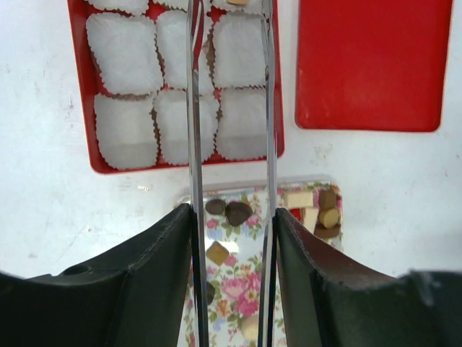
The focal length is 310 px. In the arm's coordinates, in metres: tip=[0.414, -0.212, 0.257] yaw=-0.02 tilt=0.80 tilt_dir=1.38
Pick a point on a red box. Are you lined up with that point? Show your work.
Red box: pixel (89, 77)
Spot straight below the gripper: (208, 171)
Offset right in the picture ≈ -0.122 m
Offset up in the picture ≈ 0.102 m
Picture right, in the arm's axes = (cos(yaw), sin(yaw)) = (cos(-0.02), sin(-0.02)) = (1.000, -0.020)
Picture up, in the arm's axes = (-sin(yaw), cos(yaw)) = (0.020, 1.000)
Move = offset right · picture right + offset up · picture up = -0.122 · (1.000, -0.020) + 0.102 · (0.020, 1.000) = (-0.120, 0.104) m
New position = tip + move = (0.414, -0.212) + (-0.120, 0.104) = (0.294, -0.108) m
Length of the move = √((-0.120)² + 0.104²) = 0.159 m
Lined up (within 0.02 m)? 0.159 ≥ 0.02, so no
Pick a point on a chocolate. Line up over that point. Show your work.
Chocolate: pixel (238, 211)
Spot straight below the gripper: (208, 171)
Offset right in the picture ≈ 0.036 m
Offset up in the picture ≈ -0.047 m
Picture right, in the arm's axes = (cos(yaw), sin(yaw)) = (cos(-0.02), sin(-0.02)) = (1.000, -0.020)
Picture up, in the arm's axes = (-sin(yaw), cos(yaw)) = (0.020, 1.000)
Move = offset right · picture right + offset up · picture up = 0.036 · (1.000, -0.020) + (-0.047) · (0.020, 1.000) = (0.035, -0.048) m
New position = tip + move = (0.414, -0.212) + (0.035, -0.048) = (0.449, -0.260) m
Length of the move = √(0.035² + (-0.048)²) = 0.059 m
Lined up already (within 0.02 m)? 0.059 ≥ 0.02, so no
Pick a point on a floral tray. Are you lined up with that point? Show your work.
Floral tray: pixel (234, 276)
Spot straight below the gripper: (208, 171)
Offset right in the picture ≈ 0.033 m
Offset up in the picture ≈ -0.136 m
Picture right, in the arm's axes = (cos(yaw), sin(yaw)) = (cos(-0.02), sin(-0.02)) = (1.000, -0.020)
Picture up, in the arm's axes = (-sin(yaw), cos(yaw)) = (0.020, 1.000)
Move = offset right · picture right + offset up · picture up = 0.033 · (1.000, -0.020) + (-0.136) · (0.020, 1.000) = (0.030, -0.137) m
New position = tip + move = (0.414, -0.212) + (0.030, -0.137) = (0.444, -0.349) m
Length of the move = √(0.030² + (-0.137)²) = 0.140 m
Lined up (within 0.02 m)? 0.140 ≥ 0.02, so no
